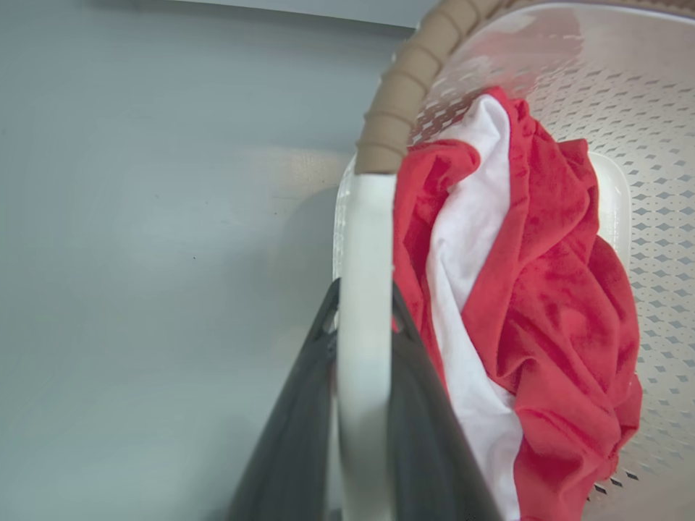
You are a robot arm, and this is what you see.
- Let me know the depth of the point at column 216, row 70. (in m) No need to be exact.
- Approx. 0.22m.
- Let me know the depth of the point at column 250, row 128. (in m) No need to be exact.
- Approx. 0.22m.
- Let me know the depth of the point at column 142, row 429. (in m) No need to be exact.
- Approx. 0.21m.
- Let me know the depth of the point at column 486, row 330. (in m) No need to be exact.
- Approx. 0.15m.
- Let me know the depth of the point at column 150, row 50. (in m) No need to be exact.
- Approx. 0.21m.
